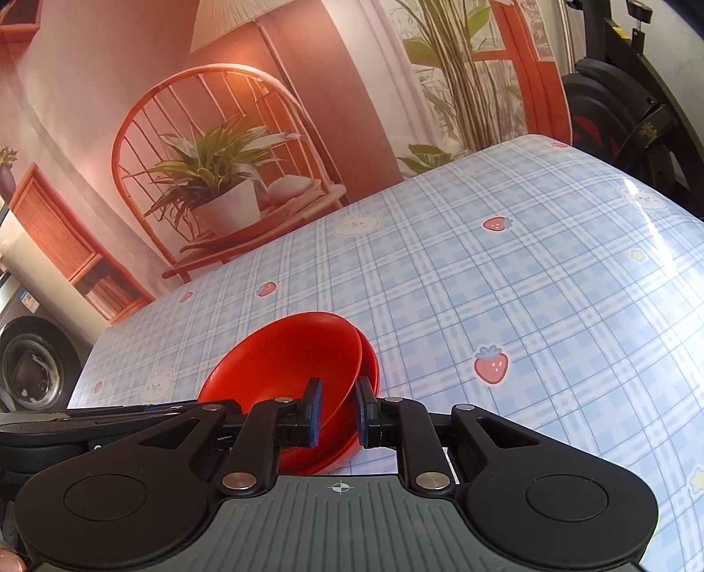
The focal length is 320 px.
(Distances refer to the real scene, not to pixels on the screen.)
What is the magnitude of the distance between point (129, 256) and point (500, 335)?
0.783 meters

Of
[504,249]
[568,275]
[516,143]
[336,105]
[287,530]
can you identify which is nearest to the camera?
[287,530]

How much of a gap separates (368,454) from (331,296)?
0.576 ft

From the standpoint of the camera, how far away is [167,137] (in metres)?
0.499

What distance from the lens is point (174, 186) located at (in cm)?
57.4

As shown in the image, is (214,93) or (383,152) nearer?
(214,93)

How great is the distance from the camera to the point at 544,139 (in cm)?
38.6

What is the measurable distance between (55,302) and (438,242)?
163.6 centimetres

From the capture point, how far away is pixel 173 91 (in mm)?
439

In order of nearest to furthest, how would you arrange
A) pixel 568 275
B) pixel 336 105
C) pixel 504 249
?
pixel 568 275, pixel 504 249, pixel 336 105

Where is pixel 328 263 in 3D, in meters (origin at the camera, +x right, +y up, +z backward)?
(-0.009, 0.052, -0.388)

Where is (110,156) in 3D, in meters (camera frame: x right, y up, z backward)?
(-0.458, 0.306, -0.500)

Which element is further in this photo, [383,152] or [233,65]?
[383,152]

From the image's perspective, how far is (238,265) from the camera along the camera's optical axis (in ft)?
1.637

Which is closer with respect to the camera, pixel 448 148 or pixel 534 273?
pixel 534 273

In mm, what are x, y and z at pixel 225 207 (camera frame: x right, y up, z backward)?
(-223, 203, -619)

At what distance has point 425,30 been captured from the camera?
0.403m

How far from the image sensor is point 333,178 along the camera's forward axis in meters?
0.614

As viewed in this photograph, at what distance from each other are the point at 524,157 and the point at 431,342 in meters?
0.320

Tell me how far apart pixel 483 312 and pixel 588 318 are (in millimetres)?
89

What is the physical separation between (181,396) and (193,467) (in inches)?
12.69

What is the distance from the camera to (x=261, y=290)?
0.415 metres

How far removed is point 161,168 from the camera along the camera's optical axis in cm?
54.2
